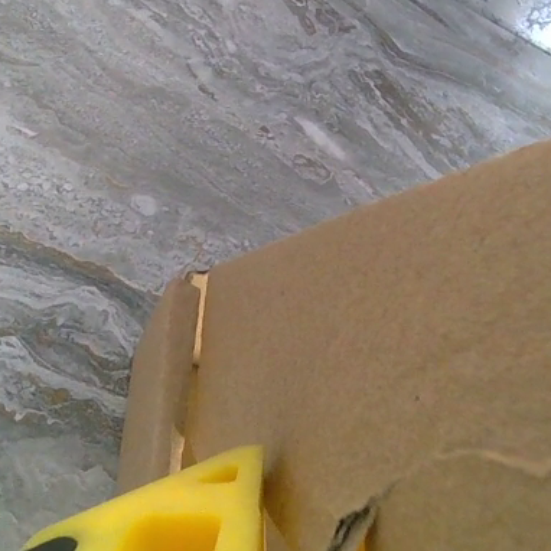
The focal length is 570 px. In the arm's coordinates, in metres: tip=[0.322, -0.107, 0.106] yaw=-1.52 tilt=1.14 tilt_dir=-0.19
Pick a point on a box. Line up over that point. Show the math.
Box: at (473, 367)
Spot straight below the gripper: (279, 479)
Error right in the image ≈ -0.001 m
Error up in the image ≈ -0.001 m
Image right, in the arm's axes = (cos(yaw), sin(yaw)) = (cos(-1.52), sin(-1.52)) = (0.051, -0.999)
Image up, in the arm's axes = (-sin(yaw), cos(yaw)) = (0.999, 0.051)
Move = error right × image right + error up × image up = -0.001 × (0.051, -0.999) + (-0.001) × (0.999, 0.051) = (-0.001, 0.001) m
Goal = tip + move = (0.322, -0.107) + (-0.001, 0.001) = (0.321, -0.106) m
Distance to move = √((-0.001)² + 0.001²) = 0.001 m
Lined up already (within 0.02 m)? 0.001 < 0.02, so yes
